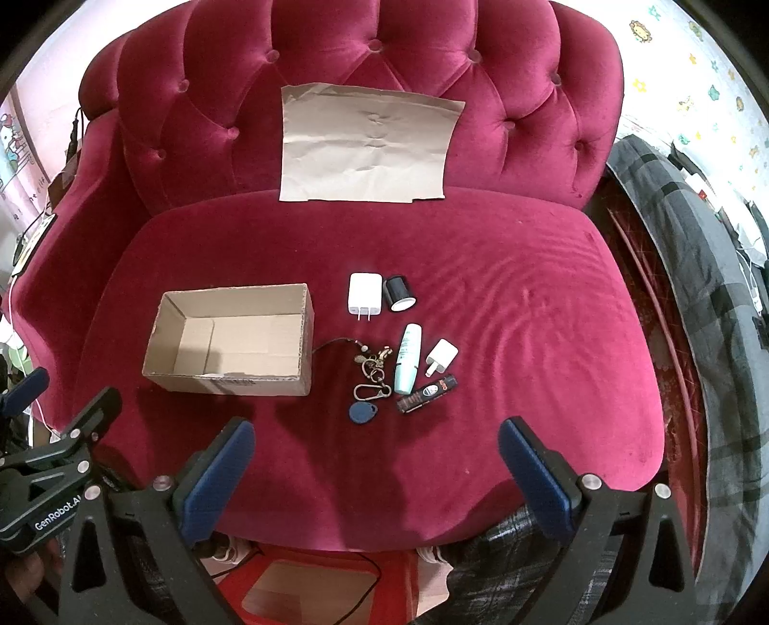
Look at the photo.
Which direction of camera yaw, right or left, would take the box at (236, 339) farther from the middle of the image?
(1) right (2) left
Answer: (1) right
If a printed copy of the photo were rotated by 180 degrees once, where would the box at (236, 339) be, right or left?
(1) left (2) right
Answer: (2) right
